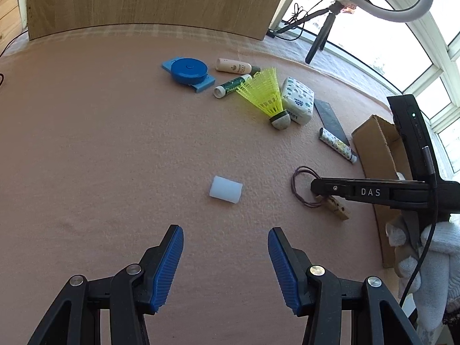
| the white cap at pixel (225, 190) estimated length | 3.0 centimeters |
| the white cap at pixel (225, 190) grasp width | 2.1 centimeters |
| sensor-to-pink mat at pixel (92, 149) distance | 17.8 centimeters |
| the white cap at pixel (225, 190) ↔ the clothespin at pixel (336, 207) distance | 14.8 centimeters |
